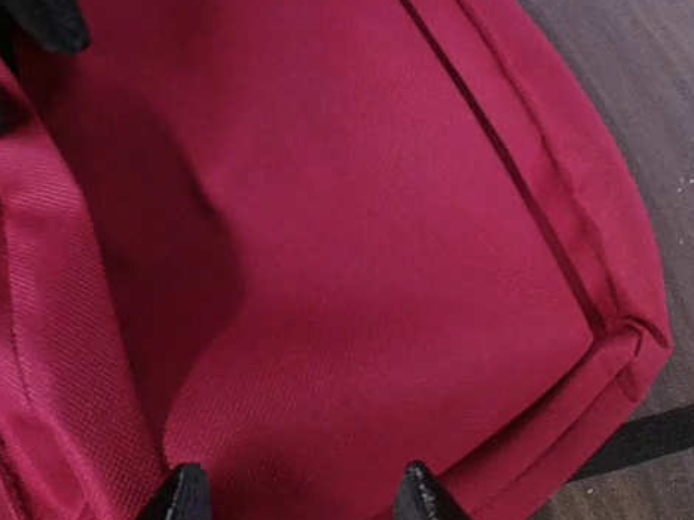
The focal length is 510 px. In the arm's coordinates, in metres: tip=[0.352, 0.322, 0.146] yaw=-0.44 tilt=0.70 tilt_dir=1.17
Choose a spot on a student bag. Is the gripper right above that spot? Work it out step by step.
Student bag: at (373, 161)
Where the gripper would land: (302, 466)
Offset right in the picture ≈ 0.025 m
Offset up in the picture ≈ 0.092 m
Picture right, in the arm's axes = (cos(yaw), sin(yaw)) = (cos(-0.44), sin(-0.44)) = (0.905, -0.426)
Picture up, in the arm's axes = (-sin(yaw), cos(yaw)) = (0.426, 0.905)
Move = offset right * picture right + offset up * picture up = 0.025 * (0.905, -0.426) + 0.092 * (0.426, 0.905) = (0.062, 0.073) m
Goal = tip + move = (0.352, 0.322) + (0.062, 0.073) = (0.414, 0.395) m
Distance to move = sqrt(0.062^2 + 0.073^2) = 0.096 m
Lined up (within 0.02 m)? 0.096 >= 0.02, so no
